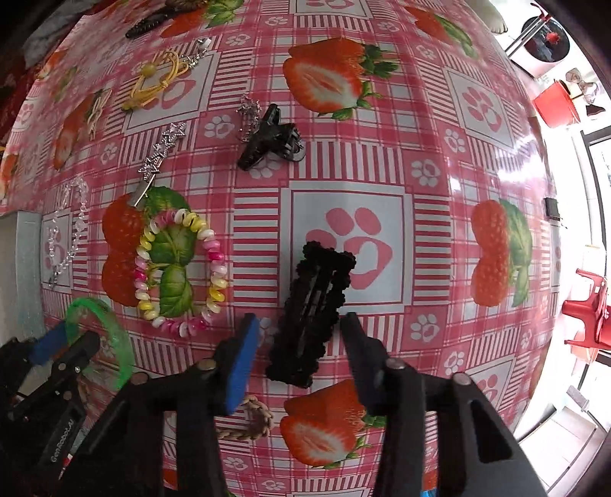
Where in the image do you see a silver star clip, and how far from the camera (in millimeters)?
(160, 157), 116 millimeters

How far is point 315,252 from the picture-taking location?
0.376 feet

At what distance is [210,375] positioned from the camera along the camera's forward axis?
0.231 feet

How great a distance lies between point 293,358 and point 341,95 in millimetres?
159

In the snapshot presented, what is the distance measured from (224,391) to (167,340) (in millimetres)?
86

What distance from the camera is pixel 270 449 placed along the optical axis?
12.9 centimetres

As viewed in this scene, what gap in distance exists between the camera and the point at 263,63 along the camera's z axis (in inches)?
4.75

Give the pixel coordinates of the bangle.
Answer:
(115, 333)

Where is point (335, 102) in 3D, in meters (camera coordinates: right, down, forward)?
(0.023, -0.098, 0.121)

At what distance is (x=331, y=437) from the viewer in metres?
0.127

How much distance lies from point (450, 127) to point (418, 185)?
61mm

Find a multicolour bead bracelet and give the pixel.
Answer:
[180,268]

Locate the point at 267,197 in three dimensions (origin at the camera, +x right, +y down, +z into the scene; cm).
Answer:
(-1.7, -3.4, 12.4)

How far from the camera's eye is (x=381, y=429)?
12.8 cm

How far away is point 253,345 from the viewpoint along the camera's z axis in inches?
4.08

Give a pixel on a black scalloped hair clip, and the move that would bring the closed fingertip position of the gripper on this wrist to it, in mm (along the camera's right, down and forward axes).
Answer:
(317, 291), offset (8, -21, -12)

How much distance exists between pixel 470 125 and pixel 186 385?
0.228 metres

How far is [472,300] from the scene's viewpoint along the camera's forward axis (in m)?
0.124
